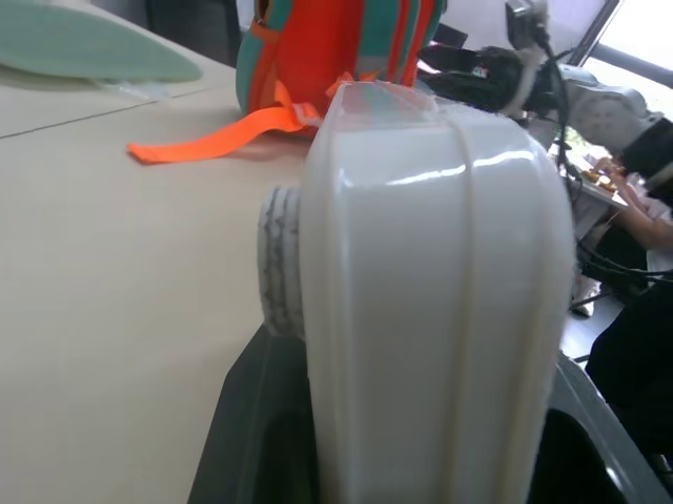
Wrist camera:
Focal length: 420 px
measured depth of pixel column 266, row 88: 43.4 cm
pixel column 537, row 102 distance from viewpoint: 43.4 cm
line length pixel column 266, row 88 to pixel column 269, row 35: 5.2 cm
measured depth of pixel column 268, row 213: 6.1 cm
pixel column 283, row 20 → pixel column 272, row 65 length: 4.3 cm
pixel column 272, row 65 depth from viewpoint: 41.6 cm
pixel column 342, row 59 distance from pixel column 268, row 213: 39.3 cm
depth reading for pixel column 283, row 20: 39.0 cm
